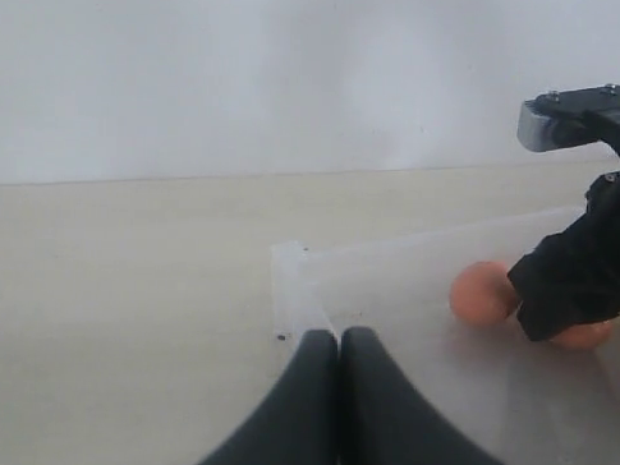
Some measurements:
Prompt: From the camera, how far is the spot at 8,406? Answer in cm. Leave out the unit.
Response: 39.8

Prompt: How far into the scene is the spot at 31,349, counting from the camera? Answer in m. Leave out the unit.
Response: 0.446

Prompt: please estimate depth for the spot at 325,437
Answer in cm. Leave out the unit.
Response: 8.0

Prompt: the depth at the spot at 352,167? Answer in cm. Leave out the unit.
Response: 69.8

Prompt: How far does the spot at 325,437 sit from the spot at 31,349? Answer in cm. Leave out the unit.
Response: 41.7

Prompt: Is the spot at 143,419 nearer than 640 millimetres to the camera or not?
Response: Yes

